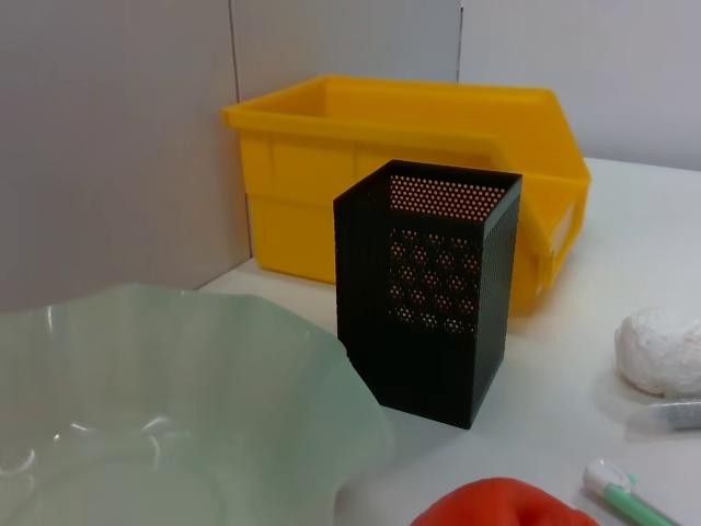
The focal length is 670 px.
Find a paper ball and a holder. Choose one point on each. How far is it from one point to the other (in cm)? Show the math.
Paper ball: pixel (661, 350), depth ≈ 32.6 cm
Holder: pixel (433, 292), depth ≈ 30.1 cm
Difference across the image ≈ 11.7 cm
Depth difference = 32.6 - 30.1 = 2.5 cm
Total distance = √(difference across the image² + depth difference²) = √(11.7² + 2.5²) = 12.0 cm
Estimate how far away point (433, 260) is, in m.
0.294
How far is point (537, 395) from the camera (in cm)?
34.8
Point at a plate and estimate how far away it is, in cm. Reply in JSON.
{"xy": [163, 384], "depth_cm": 33.1}
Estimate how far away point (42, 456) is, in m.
0.310
